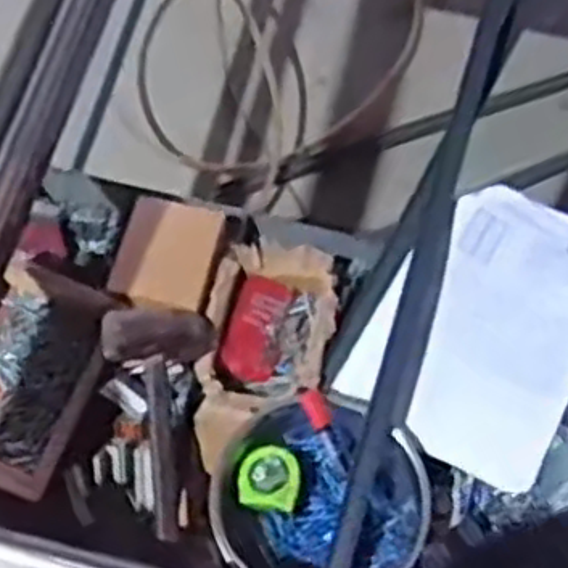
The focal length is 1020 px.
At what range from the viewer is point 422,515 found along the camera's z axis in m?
1.045

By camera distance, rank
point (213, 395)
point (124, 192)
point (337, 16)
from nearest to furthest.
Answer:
point (213, 395), point (124, 192), point (337, 16)

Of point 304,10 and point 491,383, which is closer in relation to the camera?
point 491,383

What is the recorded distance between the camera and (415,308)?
108.7cm

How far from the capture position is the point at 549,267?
3.735ft

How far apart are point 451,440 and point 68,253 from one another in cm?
49.6

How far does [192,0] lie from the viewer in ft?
6.864

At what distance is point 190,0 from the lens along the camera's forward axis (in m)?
2.092

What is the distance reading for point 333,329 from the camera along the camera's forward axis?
44.17 inches

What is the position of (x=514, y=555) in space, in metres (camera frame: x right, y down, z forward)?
(0.238, 0.281, 1.038)

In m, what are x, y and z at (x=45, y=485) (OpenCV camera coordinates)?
(-0.238, 0.201, 1.009)

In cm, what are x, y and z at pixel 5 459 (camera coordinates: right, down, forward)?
(-28.9, 18.2, 105.0)

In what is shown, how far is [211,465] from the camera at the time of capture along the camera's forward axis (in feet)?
3.503

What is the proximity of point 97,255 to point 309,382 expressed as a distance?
0.318 m

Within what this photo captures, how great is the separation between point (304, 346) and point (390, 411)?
0.417 feet

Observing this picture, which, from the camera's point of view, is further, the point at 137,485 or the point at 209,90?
the point at 209,90

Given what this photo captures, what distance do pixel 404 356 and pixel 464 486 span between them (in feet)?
0.509

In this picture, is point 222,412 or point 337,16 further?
point 337,16

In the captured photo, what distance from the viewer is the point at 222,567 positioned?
998 mm

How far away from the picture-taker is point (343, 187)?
1.997 m

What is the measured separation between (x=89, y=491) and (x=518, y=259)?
21.01 inches

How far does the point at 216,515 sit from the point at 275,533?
0.334 ft

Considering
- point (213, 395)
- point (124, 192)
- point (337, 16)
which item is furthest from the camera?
point (337, 16)
